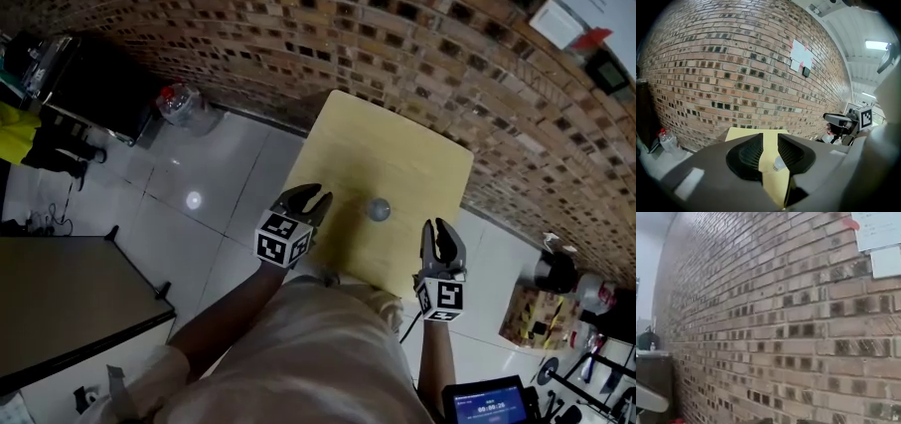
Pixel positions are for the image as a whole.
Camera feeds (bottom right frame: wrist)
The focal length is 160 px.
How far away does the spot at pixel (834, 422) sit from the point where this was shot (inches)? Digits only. 16
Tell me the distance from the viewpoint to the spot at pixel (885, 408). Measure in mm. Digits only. 310
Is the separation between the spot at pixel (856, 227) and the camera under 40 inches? Yes.
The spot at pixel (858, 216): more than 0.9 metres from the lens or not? No.
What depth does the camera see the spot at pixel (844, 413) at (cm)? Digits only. 39
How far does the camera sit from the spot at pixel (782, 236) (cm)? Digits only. 70
